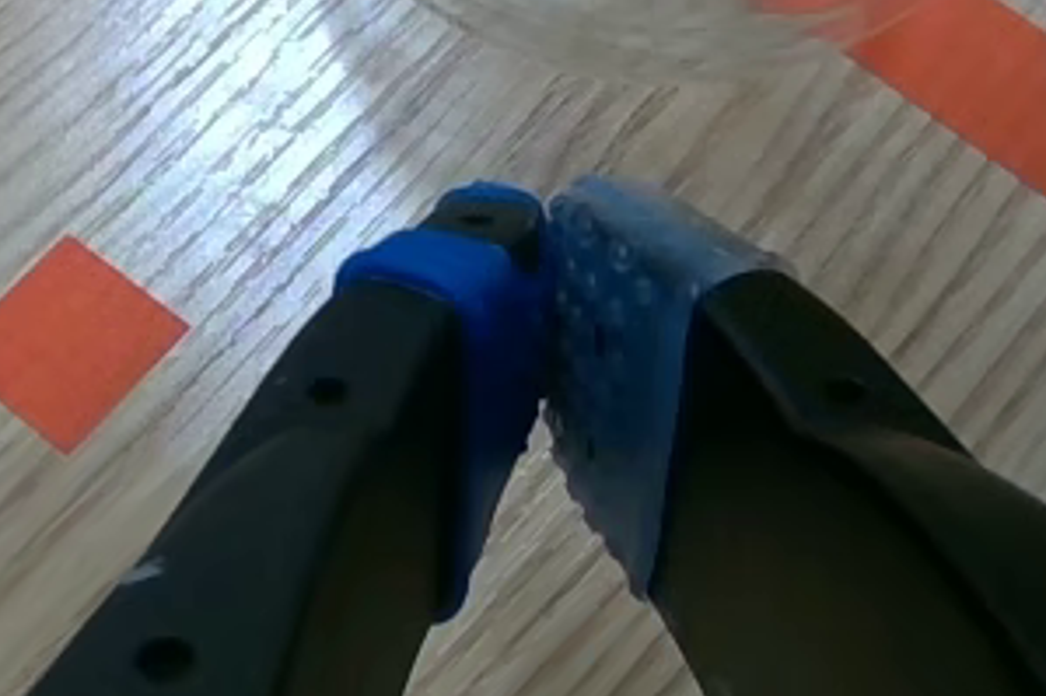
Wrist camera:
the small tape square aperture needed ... 2.0cm
